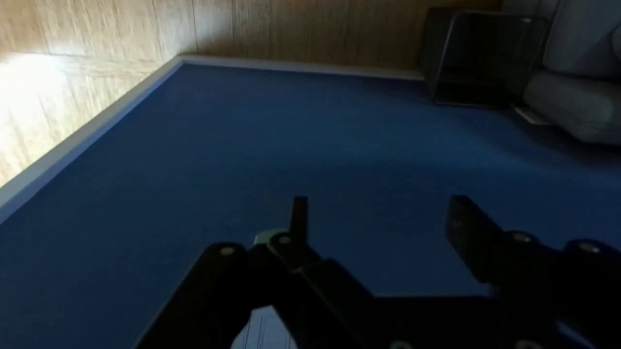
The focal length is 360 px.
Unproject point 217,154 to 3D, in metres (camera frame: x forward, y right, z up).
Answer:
(0.731, -0.197, 0.045)

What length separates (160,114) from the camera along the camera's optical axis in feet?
2.935

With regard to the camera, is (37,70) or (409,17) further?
(37,70)

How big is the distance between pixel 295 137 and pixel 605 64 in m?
0.804

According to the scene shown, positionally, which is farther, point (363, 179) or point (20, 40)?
point (20, 40)

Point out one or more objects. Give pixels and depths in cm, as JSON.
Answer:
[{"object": "white baseboard", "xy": [301, 67], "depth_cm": 132.8}]

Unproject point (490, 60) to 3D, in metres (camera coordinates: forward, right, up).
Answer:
(1.158, 0.576, 0.377)

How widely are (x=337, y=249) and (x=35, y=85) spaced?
1.526 m

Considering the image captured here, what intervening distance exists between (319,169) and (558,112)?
2.119 feet

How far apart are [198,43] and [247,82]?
12.28 inches

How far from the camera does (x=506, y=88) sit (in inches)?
42.52

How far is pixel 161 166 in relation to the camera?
2.241 ft

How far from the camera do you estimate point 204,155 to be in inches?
28.55

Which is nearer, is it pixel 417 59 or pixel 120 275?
pixel 120 275

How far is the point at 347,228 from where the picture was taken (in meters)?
0.552

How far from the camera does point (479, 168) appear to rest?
74.4cm

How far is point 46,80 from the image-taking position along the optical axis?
4.598 ft

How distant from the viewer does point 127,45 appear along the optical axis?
1.322m
